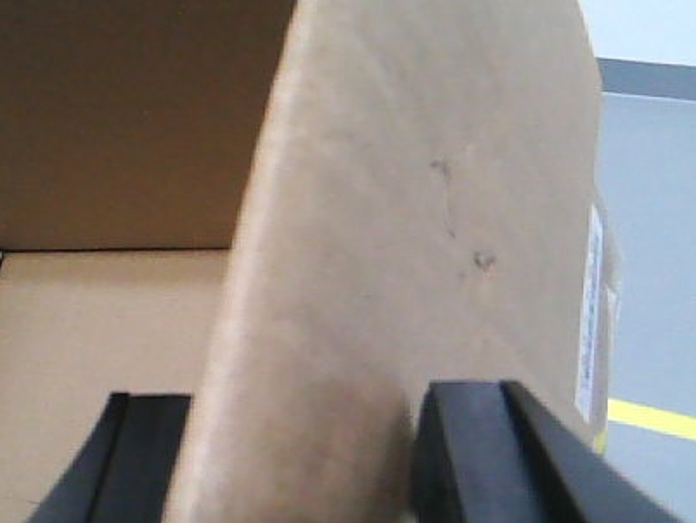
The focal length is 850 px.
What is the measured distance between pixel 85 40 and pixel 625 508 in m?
0.198

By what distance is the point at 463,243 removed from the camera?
0.142 metres

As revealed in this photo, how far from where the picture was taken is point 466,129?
14.1 centimetres

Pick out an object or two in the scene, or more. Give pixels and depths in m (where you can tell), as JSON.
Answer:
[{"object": "box", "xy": [407, 165], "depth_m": 0.119}, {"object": "white label", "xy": [592, 312]}]

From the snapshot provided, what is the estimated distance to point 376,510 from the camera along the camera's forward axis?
0.110m

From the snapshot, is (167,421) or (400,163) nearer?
(167,421)

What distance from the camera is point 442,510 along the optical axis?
0.094m

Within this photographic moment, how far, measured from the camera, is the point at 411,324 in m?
0.119

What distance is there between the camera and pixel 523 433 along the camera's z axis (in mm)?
98

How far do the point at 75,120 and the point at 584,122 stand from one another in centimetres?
16.8

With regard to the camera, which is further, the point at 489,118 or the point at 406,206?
the point at 489,118

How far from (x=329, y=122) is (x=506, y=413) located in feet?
0.134

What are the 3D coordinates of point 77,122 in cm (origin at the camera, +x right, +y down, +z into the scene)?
(-9.3, -4.8, 29.1)

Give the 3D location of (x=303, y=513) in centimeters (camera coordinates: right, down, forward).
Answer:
(-0.5, 2.7, 9.5)

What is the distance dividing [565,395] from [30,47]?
0.576 feet

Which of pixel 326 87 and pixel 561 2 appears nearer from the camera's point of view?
pixel 326 87

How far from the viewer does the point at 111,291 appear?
38.0cm

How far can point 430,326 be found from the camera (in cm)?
12.5
